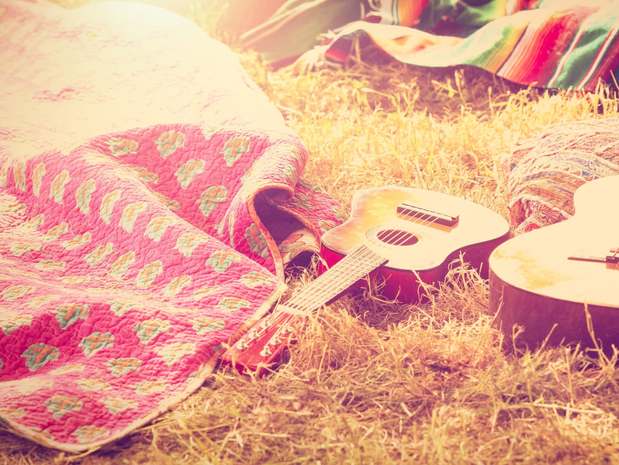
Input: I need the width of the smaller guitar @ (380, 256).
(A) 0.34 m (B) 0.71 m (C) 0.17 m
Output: (C)
